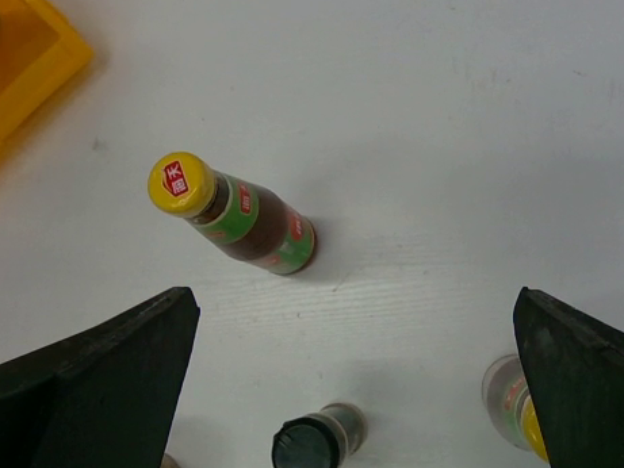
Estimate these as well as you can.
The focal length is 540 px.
The camera depth at the yellow-capped sauce bottle at pixel column 248, row 221 is 32.0 centimetres.
From the viewpoint of this photo, the surface at column 601, row 315 is 37.4 centimetres away.
The distance from the surface at column 348, row 206 to the yellow-capped sauce bottle at pixel column 248, row 221 is 14.0 centimetres.
The surface at column 264, row 150 lies at roughly 47.1 centimetres from the camera.
From the camera's viewpoint, the closer of the surface at column 348, row 206 and the surface at column 177, row 202 is the surface at column 177, row 202.
From where the picture was taken, the surface at column 333, row 68 is about 47.0 centimetres away.
Measured in 3D, the distance from the surface at column 177, row 202 to the surface at column 601, row 315 is 30.6 centimetres.
